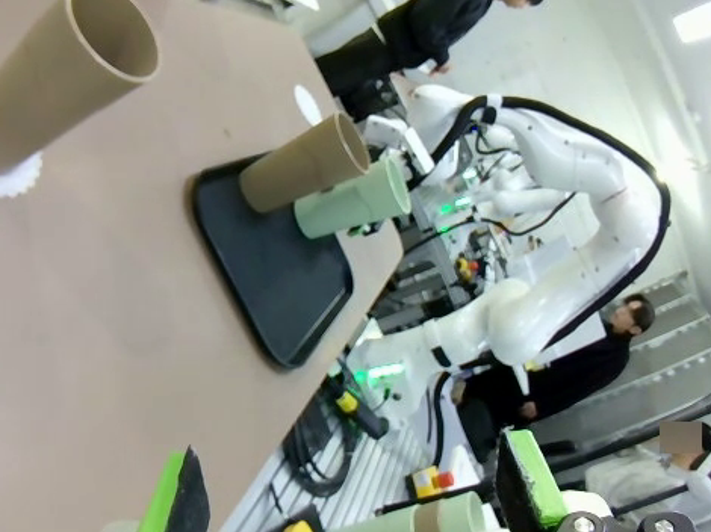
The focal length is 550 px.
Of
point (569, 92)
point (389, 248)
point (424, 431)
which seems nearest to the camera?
point (389, 248)

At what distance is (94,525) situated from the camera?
1.105 feet

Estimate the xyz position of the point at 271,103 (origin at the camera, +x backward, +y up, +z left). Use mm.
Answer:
(-918, 281, 143)

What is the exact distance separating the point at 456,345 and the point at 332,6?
11.680 ft

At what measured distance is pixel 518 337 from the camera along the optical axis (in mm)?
1037

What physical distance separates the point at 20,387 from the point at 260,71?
74.3 cm

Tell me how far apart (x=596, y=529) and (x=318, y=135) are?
60.9cm

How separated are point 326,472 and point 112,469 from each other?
0.60m

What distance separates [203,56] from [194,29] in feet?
0.17

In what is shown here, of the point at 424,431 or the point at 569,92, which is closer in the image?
the point at 424,431

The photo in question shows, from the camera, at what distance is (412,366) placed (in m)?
1.15

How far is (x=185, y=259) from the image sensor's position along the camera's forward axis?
557mm

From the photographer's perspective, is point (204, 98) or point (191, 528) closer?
point (191, 528)

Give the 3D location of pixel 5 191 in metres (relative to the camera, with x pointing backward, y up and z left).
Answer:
(-0.368, 0.059, 0.272)

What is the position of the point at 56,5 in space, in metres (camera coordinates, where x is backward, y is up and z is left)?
(-0.275, 0.160, 0.180)

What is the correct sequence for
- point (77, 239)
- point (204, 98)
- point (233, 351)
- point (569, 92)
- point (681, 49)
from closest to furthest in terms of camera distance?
point (77, 239)
point (233, 351)
point (204, 98)
point (681, 49)
point (569, 92)

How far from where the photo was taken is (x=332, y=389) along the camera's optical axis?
1.01 m

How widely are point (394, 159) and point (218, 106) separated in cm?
27.1

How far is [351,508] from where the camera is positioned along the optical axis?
938mm

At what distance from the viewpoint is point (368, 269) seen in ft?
3.43

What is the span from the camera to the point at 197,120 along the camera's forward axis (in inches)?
26.67

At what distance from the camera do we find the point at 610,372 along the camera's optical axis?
106.38 inches

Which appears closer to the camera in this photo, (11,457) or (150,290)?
(11,457)
